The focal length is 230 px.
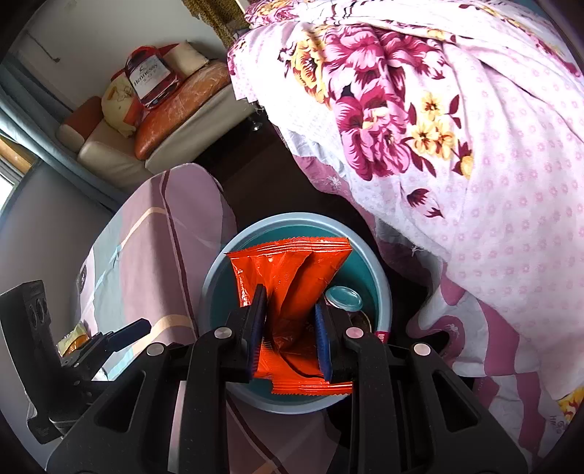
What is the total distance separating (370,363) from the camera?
0.06 metres

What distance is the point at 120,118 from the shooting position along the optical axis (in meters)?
0.91

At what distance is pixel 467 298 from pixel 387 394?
23.5 centimetres

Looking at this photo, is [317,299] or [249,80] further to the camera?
[249,80]

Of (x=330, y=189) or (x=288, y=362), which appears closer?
(x=288, y=362)

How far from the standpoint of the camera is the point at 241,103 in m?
0.95

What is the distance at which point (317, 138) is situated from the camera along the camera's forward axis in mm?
346

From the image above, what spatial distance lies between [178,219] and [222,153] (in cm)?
95.6

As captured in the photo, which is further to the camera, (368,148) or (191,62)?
(191,62)

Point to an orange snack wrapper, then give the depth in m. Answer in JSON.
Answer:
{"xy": [292, 276], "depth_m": 0.104}

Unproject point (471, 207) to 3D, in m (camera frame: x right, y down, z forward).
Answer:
(0.121, -0.018, 0.112)

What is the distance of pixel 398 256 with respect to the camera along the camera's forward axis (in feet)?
1.22

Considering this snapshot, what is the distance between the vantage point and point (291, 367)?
0.332 feet

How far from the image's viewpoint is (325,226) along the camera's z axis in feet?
0.83

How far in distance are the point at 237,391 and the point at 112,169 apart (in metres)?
1.14

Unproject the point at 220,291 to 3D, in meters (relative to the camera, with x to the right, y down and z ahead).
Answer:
(-0.094, 0.078, 0.295)

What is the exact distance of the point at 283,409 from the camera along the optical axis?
0.18m

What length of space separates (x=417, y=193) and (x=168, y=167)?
1139 mm
